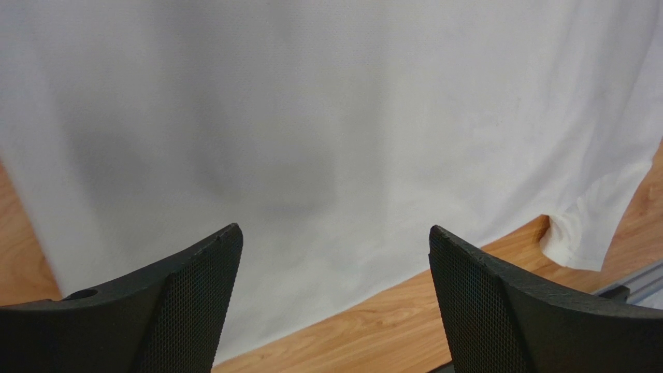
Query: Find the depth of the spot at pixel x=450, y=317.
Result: 12.0cm
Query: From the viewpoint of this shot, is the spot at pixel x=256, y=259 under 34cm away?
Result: yep
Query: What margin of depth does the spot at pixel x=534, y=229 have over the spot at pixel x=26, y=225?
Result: 18.3cm
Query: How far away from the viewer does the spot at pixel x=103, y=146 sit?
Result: 13.3cm
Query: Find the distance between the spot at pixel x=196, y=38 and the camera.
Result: 13.7cm
